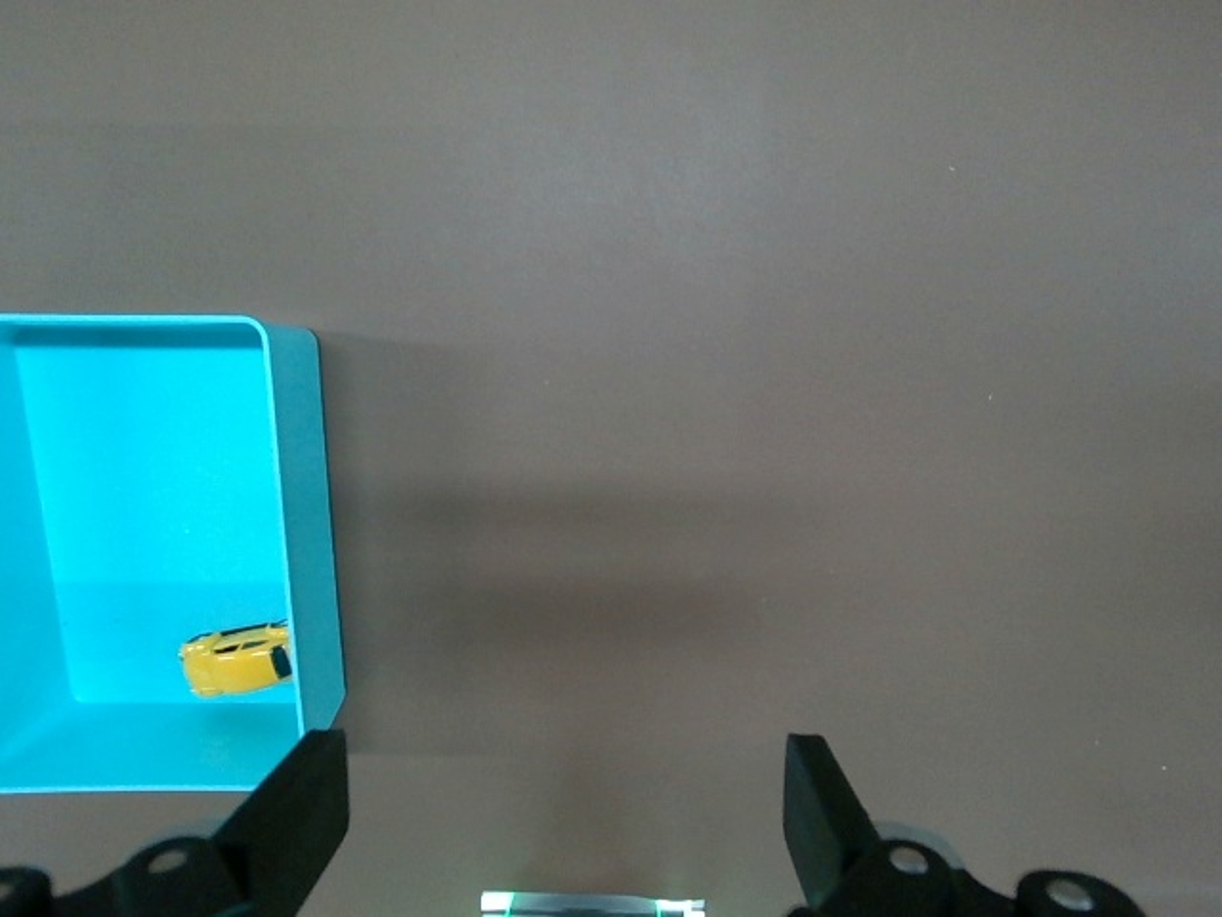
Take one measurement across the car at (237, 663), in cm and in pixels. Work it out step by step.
Physical size ~ 4.9 cm
Endpoints: (231, 628), (242, 692)
Apparent size = sqrt((242 - 231)**2 + (692 - 628)**2) = 65 px
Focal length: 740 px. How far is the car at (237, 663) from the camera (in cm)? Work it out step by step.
Depth = focal length * physical size / apparent size = 740 * 4.9 / 65 = 55.8 cm
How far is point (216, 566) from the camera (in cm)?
57.2
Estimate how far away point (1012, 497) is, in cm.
57.3
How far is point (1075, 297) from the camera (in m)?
0.538
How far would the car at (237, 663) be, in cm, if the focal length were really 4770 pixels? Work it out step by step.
Depth = focal length * physical size / apparent size = 4770 * 4.9 / 65 = 359.6 cm
